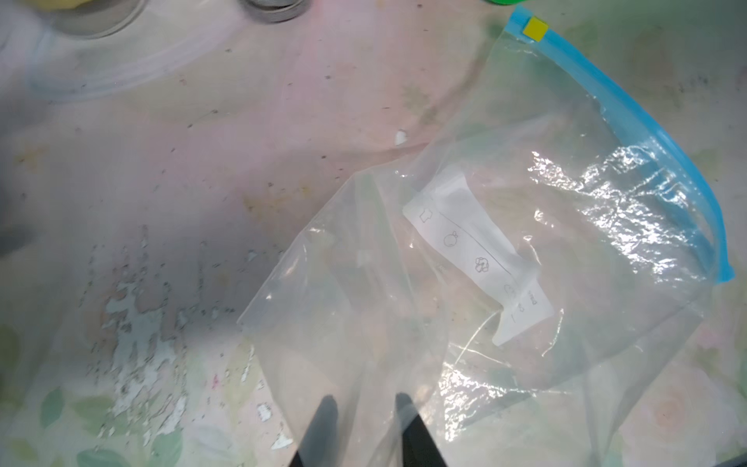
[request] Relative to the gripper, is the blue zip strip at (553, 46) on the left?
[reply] no
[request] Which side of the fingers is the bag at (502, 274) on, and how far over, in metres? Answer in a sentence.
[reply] Lining my fingers up with the bag at (502, 274) takes a sideways move of 0.098 m right.
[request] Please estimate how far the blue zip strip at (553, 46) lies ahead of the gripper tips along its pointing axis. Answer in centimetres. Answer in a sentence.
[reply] Looking down the gripper's axis, the fingertips are behind the blue zip strip at (553, 46) by 16.6 cm.
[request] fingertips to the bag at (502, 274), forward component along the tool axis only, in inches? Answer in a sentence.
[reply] Along the gripper's pointing direction, the bag at (502, 274) lies ahead of the fingertips by 3.8 in.
